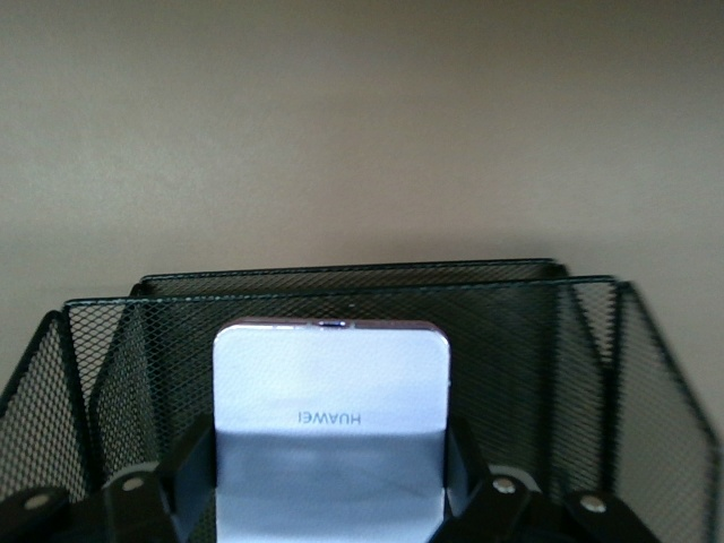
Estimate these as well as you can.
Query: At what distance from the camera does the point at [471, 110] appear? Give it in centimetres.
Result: 24.5 centimetres
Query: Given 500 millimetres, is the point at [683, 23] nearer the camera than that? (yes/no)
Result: Yes
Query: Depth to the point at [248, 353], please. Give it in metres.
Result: 0.138 metres
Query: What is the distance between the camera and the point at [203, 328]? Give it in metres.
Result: 0.250 metres
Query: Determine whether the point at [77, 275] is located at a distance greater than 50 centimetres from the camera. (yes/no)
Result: No
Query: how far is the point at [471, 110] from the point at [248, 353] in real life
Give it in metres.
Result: 0.186 metres
